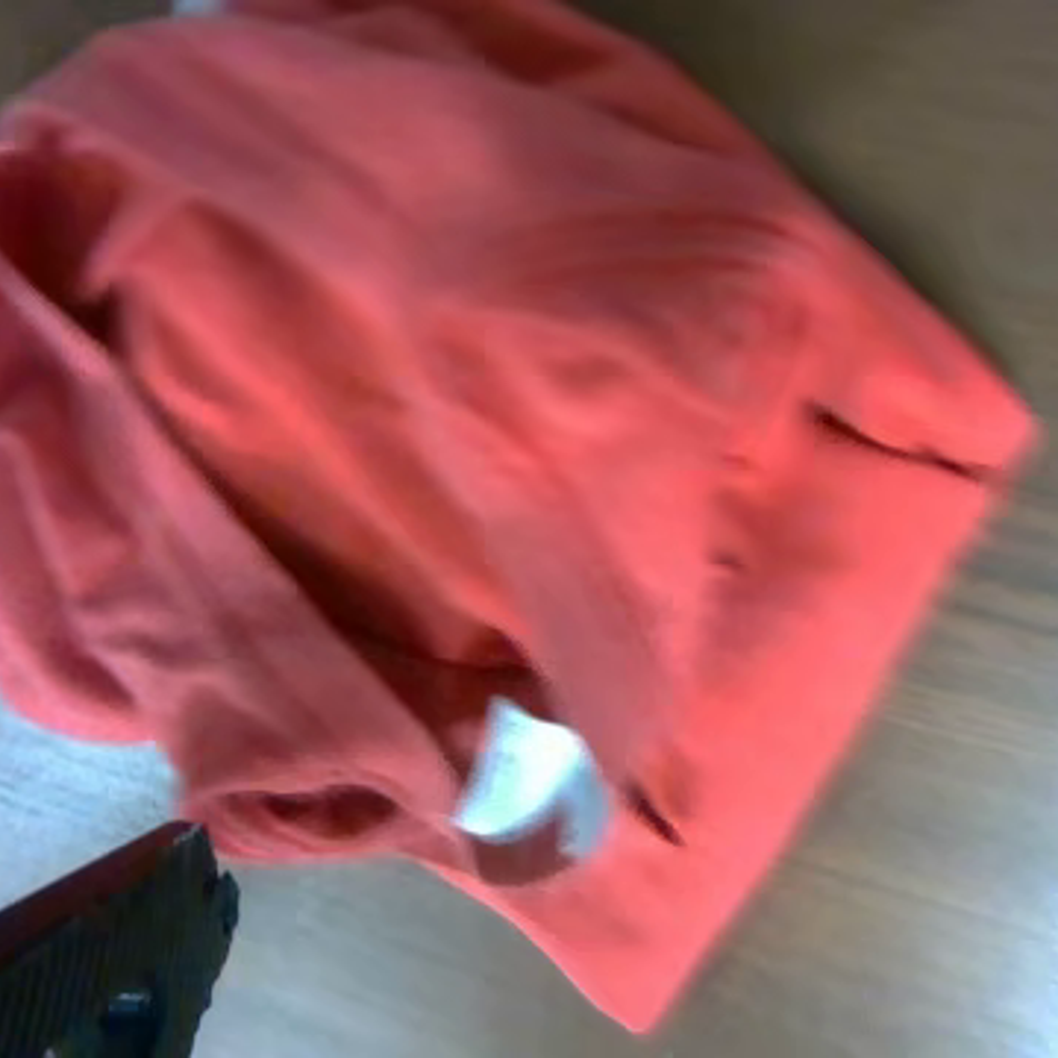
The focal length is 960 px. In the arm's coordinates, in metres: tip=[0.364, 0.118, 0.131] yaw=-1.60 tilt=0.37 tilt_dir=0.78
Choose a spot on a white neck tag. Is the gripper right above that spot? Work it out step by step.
White neck tag: at (533, 783)
Spot straight below the gripper: (812, 604)
Error right in the picture ~ -0.054 m
Error up in the picture ~ -0.038 m
Picture right, in the arm's axes = (cos(yaw), sin(yaw)) = (cos(-1.60), sin(-1.60)) = (-0.029, -1.000)
Picture up, in the arm's axes = (-sin(yaw), cos(yaw)) = (1.000, -0.029)
Move = error right * picture right + error up * picture up = -0.054 * (-0.029, -1.000) + (-0.038) * (1.000, -0.029) = (-0.036, 0.055) m
Goal = tip + move = (0.364, 0.118) + (-0.036, 0.055) = (0.328, 0.173) m
Distance to move = sqrt((-0.036)**2 + 0.055**2) = 0.066 m
Lined up (within 0.02 m)? 0.066 >= 0.02, so no
